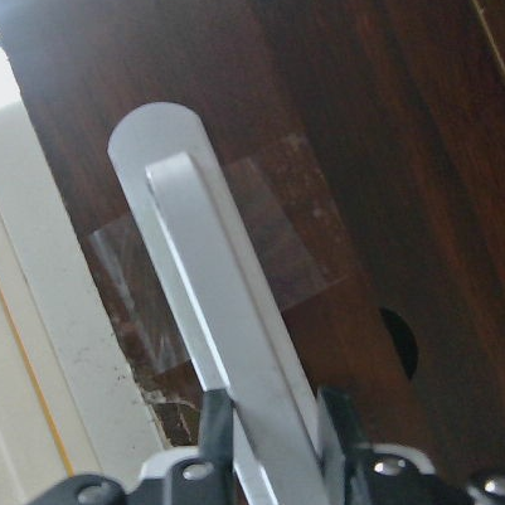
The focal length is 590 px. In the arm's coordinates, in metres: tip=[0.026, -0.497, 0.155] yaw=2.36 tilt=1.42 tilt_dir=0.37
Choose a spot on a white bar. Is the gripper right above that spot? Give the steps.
White bar: pixel (200, 253)
Spot straight below the gripper: (296, 399)
Offset right in the image ≈ -0.043 m
Offset up in the image ≈ 0.016 m
Image right, in the arm's axes = (cos(yaw), sin(yaw)) = (cos(2.36), sin(2.36)) = (-0.710, 0.704)
Image up, in the arm's axes = (-sin(yaw), cos(yaw)) = (-0.704, -0.710)
Move = offset right × image right + offset up × image up = -0.043 × (-0.710, 0.704) + 0.016 × (-0.704, -0.710) = (0.019, -0.042) m
New position = tip + move = (0.026, -0.497) + (0.019, -0.042) = (0.045, -0.539) m
Length of the move = √(0.019² + (-0.042)²) = 0.046 m
Lined up (within 0.02 m)? 0.046 ≥ 0.02, so no
